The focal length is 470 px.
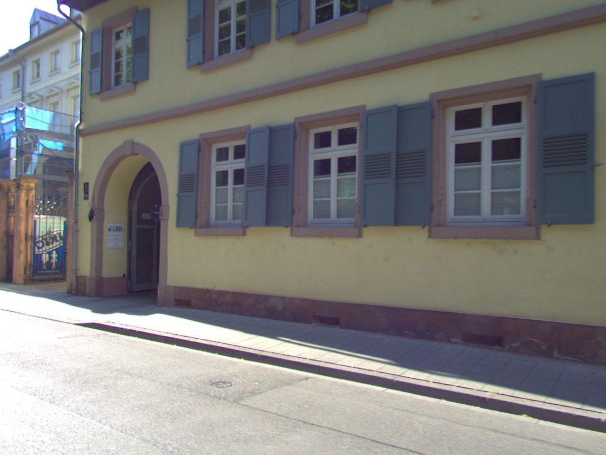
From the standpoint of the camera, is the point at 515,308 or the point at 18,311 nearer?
the point at 515,308

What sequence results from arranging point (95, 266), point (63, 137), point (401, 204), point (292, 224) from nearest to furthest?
point (401, 204), point (292, 224), point (95, 266), point (63, 137)

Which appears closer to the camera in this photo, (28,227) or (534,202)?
(534,202)

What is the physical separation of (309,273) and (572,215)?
413 cm

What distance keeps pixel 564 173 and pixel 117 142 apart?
10140mm

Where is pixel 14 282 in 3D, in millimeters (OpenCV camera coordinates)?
(-9439, 1735, 15094)

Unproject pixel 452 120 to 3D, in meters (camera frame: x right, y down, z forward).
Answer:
(2.26, -1.58, 7.29)

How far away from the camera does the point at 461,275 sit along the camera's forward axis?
6921mm

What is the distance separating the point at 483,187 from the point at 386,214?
1.46 m

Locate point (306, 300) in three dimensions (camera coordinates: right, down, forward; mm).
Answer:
(63, 1262, 8421)

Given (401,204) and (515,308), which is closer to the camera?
(515,308)

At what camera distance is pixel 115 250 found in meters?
13.0

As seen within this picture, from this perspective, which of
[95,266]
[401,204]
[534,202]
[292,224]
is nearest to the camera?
[534,202]

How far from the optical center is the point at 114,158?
39.4 feet

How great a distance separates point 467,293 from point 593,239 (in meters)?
1.70

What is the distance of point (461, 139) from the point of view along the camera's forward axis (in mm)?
7239

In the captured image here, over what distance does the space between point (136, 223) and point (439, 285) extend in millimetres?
9419

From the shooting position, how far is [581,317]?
6.05 m

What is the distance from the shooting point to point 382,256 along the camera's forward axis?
7.64 m

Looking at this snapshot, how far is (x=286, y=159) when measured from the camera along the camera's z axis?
8.80 metres

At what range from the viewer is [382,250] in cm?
764

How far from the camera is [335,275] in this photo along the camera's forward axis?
8124 millimetres

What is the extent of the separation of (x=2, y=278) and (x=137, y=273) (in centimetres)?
614
